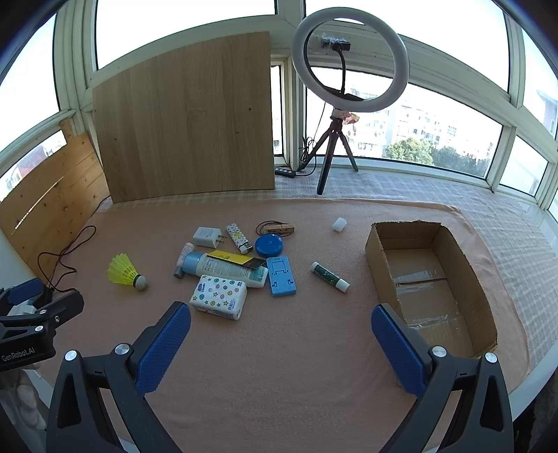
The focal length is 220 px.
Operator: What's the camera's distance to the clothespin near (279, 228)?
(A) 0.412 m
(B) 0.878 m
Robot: (A) 0.412 m
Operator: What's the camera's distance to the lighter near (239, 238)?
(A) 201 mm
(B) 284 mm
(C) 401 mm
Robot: (C) 401 mm
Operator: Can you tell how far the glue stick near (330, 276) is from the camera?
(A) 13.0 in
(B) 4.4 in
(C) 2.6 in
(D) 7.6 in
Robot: (A) 13.0 in
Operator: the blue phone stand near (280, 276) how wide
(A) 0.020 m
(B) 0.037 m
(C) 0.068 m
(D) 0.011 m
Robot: (B) 0.037 m
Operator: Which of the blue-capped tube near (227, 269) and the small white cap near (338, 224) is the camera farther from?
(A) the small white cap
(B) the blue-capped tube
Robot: (A) the small white cap
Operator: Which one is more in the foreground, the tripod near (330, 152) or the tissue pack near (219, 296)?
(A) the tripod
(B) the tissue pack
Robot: (B) the tissue pack
